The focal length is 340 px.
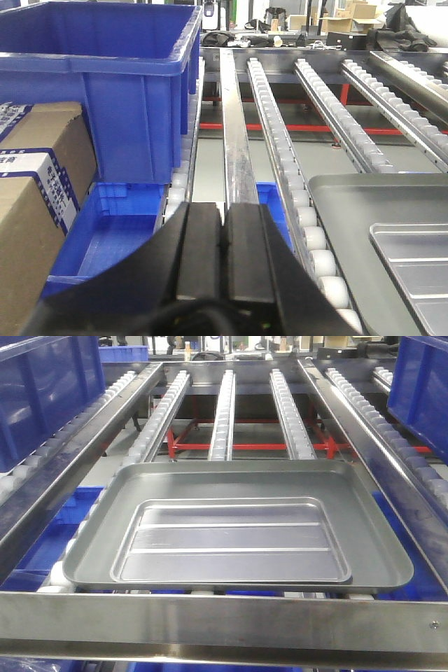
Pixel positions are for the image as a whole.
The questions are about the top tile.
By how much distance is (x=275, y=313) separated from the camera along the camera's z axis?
7.0cm

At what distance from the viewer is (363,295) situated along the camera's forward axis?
0.324m

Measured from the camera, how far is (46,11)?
72.1 cm

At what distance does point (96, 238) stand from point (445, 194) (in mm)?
954

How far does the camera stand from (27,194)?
0.276 m

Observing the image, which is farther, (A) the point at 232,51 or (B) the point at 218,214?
(A) the point at 232,51

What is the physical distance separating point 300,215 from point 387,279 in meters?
0.120

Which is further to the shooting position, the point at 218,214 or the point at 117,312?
the point at 218,214

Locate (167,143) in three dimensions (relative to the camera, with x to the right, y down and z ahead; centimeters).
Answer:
(-6.1, -1.2, 43.1)

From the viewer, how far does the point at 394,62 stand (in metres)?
0.950

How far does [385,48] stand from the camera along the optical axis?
106.4cm

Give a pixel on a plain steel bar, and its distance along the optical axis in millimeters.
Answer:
(235, 126), 582 millimeters

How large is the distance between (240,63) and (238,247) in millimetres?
1001

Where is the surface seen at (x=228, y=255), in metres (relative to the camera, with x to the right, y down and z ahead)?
(0.003, 0.026, 0.088)

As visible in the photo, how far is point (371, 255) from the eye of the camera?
1.204 ft

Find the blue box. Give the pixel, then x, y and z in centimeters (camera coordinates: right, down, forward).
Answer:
(105, 71), at (-11.4, -8.4, 35.8)

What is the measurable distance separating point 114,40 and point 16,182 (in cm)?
55.9

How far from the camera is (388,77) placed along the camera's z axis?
3.058 ft

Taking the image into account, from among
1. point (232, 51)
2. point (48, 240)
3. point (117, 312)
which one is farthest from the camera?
point (232, 51)
